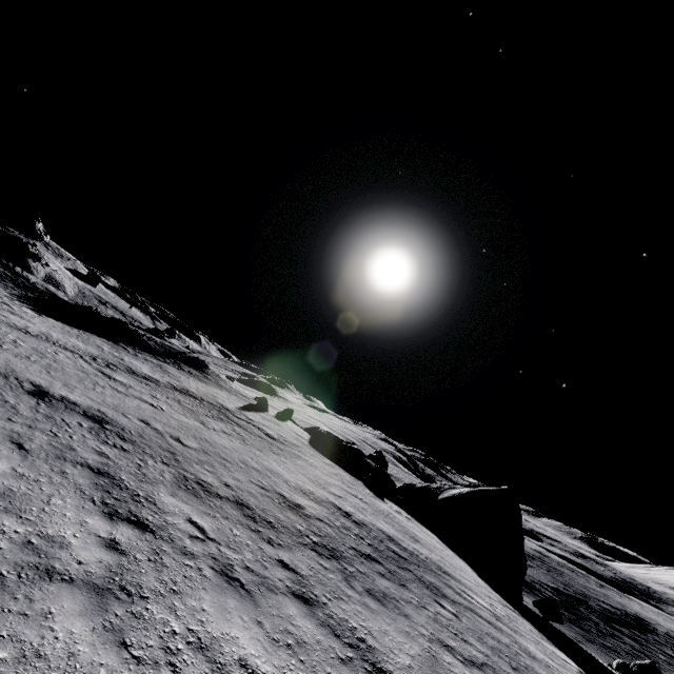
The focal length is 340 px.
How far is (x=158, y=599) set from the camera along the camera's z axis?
541 cm

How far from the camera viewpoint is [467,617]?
1095 cm

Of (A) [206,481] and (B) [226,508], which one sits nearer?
(B) [226,508]

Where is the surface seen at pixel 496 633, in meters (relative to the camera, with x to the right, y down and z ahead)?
(5.17, 9.60, 10.91)

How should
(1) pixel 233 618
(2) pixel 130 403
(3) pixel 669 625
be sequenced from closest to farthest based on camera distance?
(1) pixel 233 618, (2) pixel 130 403, (3) pixel 669 625

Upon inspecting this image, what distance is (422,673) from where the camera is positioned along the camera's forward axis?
6895mm

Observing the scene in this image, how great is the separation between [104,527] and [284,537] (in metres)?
5.09

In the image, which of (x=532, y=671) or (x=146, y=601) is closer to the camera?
(x=146, y=601)

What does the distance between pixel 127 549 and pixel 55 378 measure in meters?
11.1

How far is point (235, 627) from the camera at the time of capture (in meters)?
5.66

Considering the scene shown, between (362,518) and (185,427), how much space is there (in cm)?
970

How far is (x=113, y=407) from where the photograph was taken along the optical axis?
14039mm

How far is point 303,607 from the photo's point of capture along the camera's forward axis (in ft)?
23.4

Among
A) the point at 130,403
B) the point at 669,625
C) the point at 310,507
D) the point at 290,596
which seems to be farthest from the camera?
the point at 669,625

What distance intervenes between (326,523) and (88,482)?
8.40 metres

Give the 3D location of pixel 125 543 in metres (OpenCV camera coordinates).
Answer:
(-3.95, 3.87, 6.30)

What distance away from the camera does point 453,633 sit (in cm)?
933

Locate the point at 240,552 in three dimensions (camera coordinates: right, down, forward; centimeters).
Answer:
(-229, 512, 802)

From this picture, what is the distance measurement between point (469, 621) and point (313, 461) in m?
14.2

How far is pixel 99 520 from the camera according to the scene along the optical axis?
6566 mm

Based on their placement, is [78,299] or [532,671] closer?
[532,671]

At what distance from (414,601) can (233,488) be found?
6.73 metres

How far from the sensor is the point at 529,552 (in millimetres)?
60688
